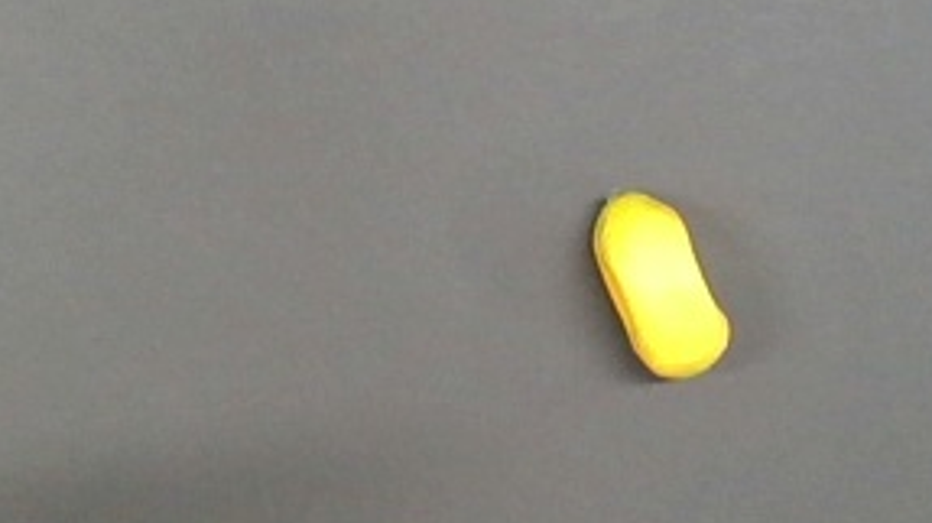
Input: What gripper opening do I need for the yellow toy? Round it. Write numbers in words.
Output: four centimetres
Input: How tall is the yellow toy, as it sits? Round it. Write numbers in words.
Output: five centimetres
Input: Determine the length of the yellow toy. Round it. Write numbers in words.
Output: nine centimetres
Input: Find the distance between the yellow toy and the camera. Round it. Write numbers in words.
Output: fifty-four centimetres
